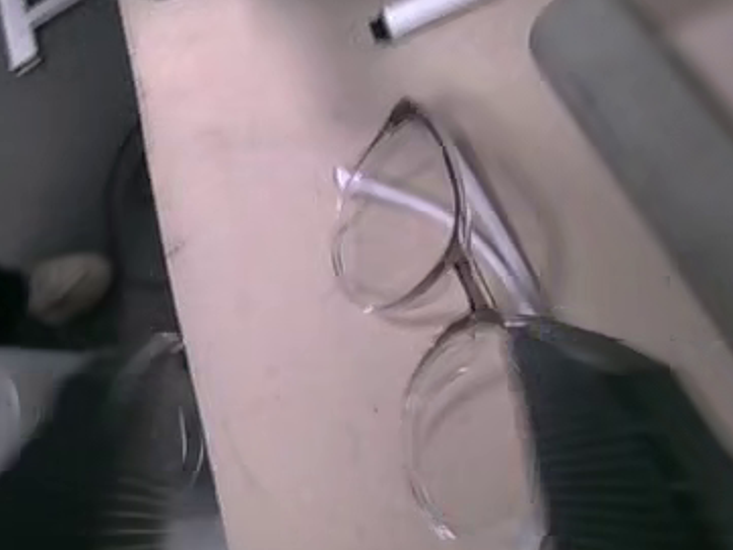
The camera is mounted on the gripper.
Q1. State how much farther from the camera the spot at [248, 61] is than the spot at [323, 289]. (in centimetres)
A1. approximately 5.3 centimetres

Q2. Can you tell me whether the spot at [429, 275] or the spot at [695, 486] is closer to the camera?
A2. the spot at [695, 486]

Q3. Say whether the spot at [260, 291] is located less than 10 centimetres from the camera that shot this. (yes/no)
A3. no

Q4. If I'm looking through this camera, how far away is the spot at [486, 45] (centimetres)?
A4. approximately 24.7 centimetres

Q5. camera to the spot at [470, 301] distance pls
(in centimetres)
A5. approximately 20.6 centimetres

Q6. How far is the spot at [429, 275] to the spot at [323, 289] (centimetres)?
A6. approximately 2.9 centimetres

